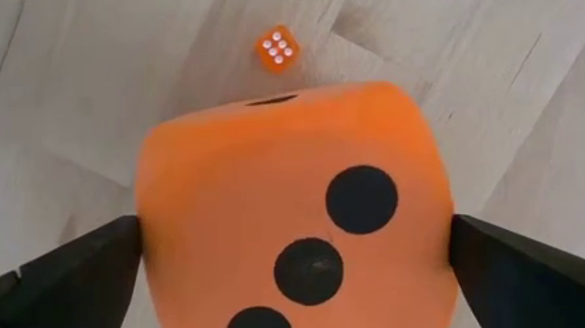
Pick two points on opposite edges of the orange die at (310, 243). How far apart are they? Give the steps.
True span ≈ 7.7 cm
Edges: (145, 268), (449, 223)
Apparent span = sqrt((449 - 145)^2 + (268 - 223)^2) = 307 px
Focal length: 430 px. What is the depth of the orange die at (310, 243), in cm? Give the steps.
Distance from the camera = focal length * true span / apparent span = 430 * 7.7 / 307 = 10.8 cm
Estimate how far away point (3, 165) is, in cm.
17.8
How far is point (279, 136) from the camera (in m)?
0.101
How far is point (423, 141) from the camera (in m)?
0.105
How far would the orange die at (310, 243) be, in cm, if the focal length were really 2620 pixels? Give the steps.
Distance from the camera = focal length * true span / apparent span = 2620 * 7.7 / 307 = 65.7 cm
